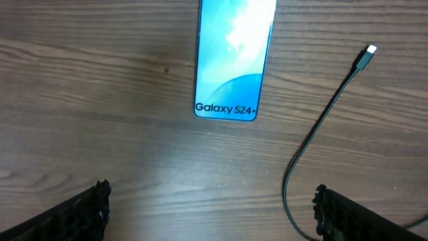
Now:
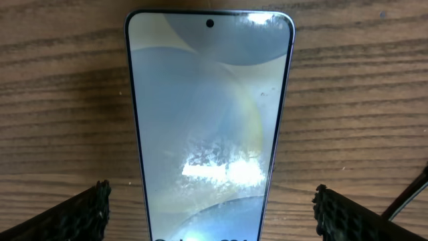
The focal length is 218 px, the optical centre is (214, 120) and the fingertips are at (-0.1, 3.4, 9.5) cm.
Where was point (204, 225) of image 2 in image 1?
[227, 93]
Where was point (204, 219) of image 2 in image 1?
[227, 88]
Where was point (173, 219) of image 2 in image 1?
[210, 87]
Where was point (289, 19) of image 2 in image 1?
out of view
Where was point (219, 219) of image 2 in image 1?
[236, 89]
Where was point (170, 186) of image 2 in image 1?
[212, 63]
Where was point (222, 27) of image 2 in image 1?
out of view
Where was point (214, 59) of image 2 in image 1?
out of view
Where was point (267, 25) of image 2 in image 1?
out of view
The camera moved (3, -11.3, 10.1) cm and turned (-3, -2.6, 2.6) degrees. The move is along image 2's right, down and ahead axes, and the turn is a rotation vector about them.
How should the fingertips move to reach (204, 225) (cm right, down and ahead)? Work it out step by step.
Same point in image 1: (227, 93)
Lens distortion: small
Without the rotation = (227, 93) rotated by (3, 2.6, -2.6) degrees = (236, 80)
Shift in y = 80 - 225 = -145 px
Pixels from centre = 80 - 120 = -40 px
Depth = (focal length * move down - pixels from centre * move ahead) / shift = (218 * (-11.3) - (-40) * 10.1) / (-145) = (-2463.4 - (-404)) / (-145) = -2059.4 / (-145) = 14.2 cm
Right of the camera = (x - centre x) * depth / focal length = (204 - 214) * 14.2 / 218 = -0.7 cm
Down from the camera = (y - centre y) * depth / focal length = (225 - 120) * 14.2 / 218 = 6.8 cm
Offset = (right, down, depth) - fingertips = (-0.7, 6.8, 14.2) - (-0.1, 3.4, 9.5) = (-0.6, 3.4, 4.7) cm
Would closing now pinch that exact spot? no
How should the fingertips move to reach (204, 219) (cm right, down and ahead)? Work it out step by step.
Same point in image 1: (227, 88)
Lens distortion: small
Without the rotation = (227, 88) rotated by (3, 2.6, -2.6) degrees = (235, 75)
Shift in y = 75 - 219 = -144 px
Pixels from centre = 75 - 120 = -45 px
Depth = (focal length * move down - pixels from centre * move ahead) / shift = (218 * (-11.3) - (-45) * 10.1) / (-144) = (-2463.4 - (-454.5)) / (-144) = -2008.9 / (-144) = 14.0 cm
Right of the camera = (x - centre x) * depth / focal length = (204 - 214) * 14.0 / 218 = -0.6 cm
Down from the camera = (y - centre y) * depth / focal length = (219 - 120) * 14.0 / 218 = 6.4 cm
Offset = (right, down, depth) - fingertips = (-0.6, 6.4, 14.0) - (-0.1, 3.4, 9.5) = (-0.5, 3.0, 4.5) cm
Would closing now pinch that exact spot? no
